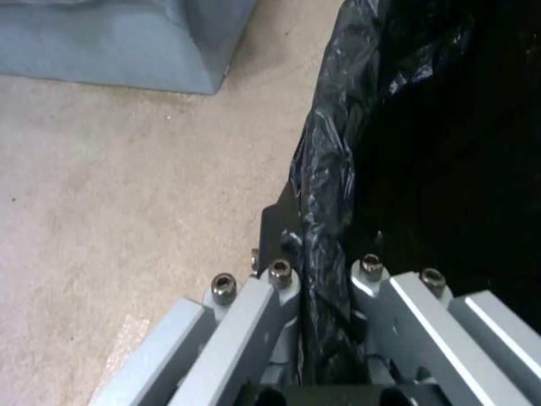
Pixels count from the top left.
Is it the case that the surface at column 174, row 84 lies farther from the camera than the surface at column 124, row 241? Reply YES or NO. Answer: YES
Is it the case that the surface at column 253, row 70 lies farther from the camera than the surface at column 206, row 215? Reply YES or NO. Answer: YES
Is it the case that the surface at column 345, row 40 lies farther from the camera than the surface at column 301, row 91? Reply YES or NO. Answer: NO
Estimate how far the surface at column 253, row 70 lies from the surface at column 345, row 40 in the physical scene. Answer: about 519 mm
